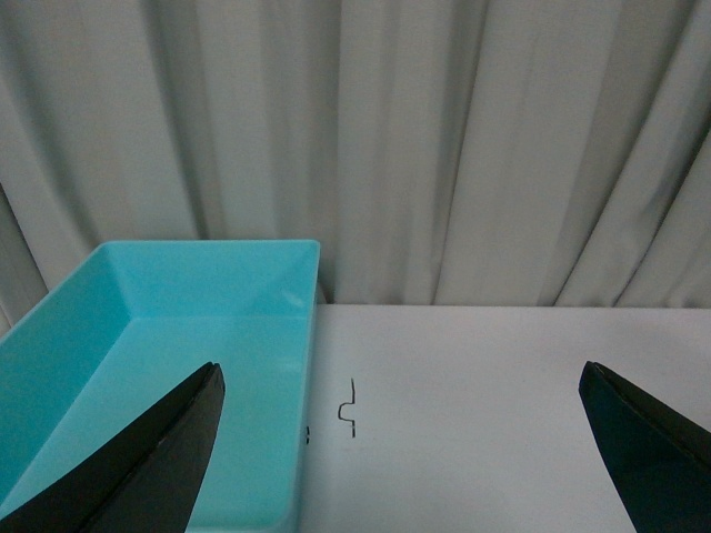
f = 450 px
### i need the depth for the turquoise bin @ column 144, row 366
46.3 centimetres

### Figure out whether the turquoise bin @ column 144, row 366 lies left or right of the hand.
Left

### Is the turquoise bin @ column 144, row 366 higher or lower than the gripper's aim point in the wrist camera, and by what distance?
Down by 24.8 centimetres

